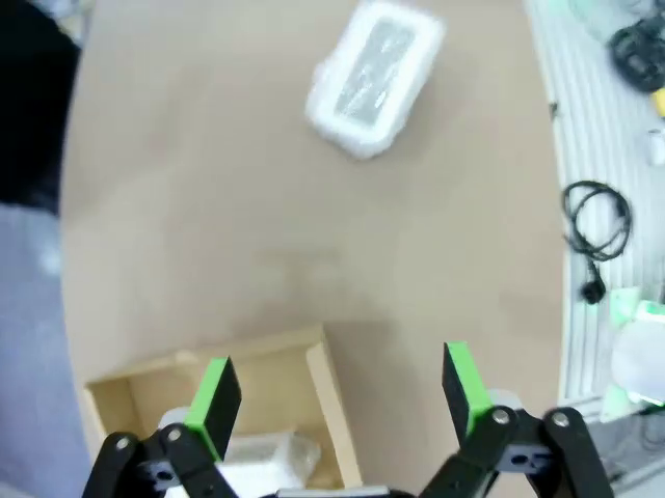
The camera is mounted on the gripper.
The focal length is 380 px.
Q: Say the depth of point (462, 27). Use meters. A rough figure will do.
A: about 0.38 m
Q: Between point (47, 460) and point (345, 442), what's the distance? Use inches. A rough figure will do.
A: about 78 in
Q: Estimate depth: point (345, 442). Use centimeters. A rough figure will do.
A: about 28 cm
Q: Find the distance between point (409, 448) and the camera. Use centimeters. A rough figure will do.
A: about 38 cm
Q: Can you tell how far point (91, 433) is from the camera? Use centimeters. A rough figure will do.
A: about 38 cm
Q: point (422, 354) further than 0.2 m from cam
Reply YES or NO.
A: YES
